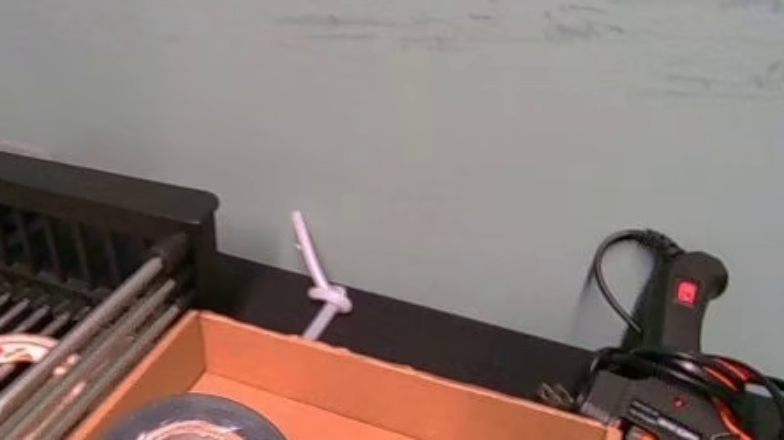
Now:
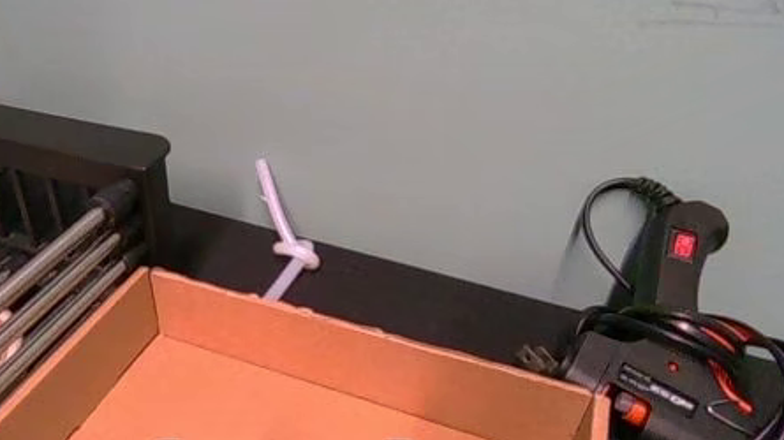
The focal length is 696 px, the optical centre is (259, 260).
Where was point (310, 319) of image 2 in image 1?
[346, 358]
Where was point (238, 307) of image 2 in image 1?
[280, 347]
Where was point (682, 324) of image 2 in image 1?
[686, 364]
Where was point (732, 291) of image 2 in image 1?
[739, 332]
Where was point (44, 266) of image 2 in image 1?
[109, 311]
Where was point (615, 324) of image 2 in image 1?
[625, 364]
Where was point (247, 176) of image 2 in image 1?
[283, 226]
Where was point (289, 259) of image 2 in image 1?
[324, 303]
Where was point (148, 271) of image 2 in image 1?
[198, 314]
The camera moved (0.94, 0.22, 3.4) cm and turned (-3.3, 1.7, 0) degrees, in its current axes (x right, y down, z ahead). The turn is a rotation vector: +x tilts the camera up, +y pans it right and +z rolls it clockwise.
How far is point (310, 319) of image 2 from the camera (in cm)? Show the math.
In image 1: (346, 358)
Lens distortion: small
With the camera's turn undone = (346, 358) rotated by (3.3, -1.7, 0) degrees = (325, 317)
Parallax in x = 325 - 310 = 15 px
Pixels from centre = 325 - 259 = 66 px
Depth = (focal length * move right - pixels from centre * move ahead) / parallax = (696 * 0.94 - 66 * 3.4) / 15 = (654.24 - 224.4) / 15 = 429.84 / 15 = 28.7 cm
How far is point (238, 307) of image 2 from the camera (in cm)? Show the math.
In image 1: (280, 347)
Lens distortion: small
With the camera's turn undone = (280, 347) rotated by (3.3, -1.7, 0) degrees = (259, 307)
Parallax in x = 259 - 238 = 21 px
Pixels from centre = 259 - 259 = 0 px
Depth = (focal length * move right - pixels from centre * move ahead) / parallax = (696 * 0.94 - 0 * 3.4) / 21 = (654.24 - 0) / 21 = 654.24 / 21 = 31.2 cm
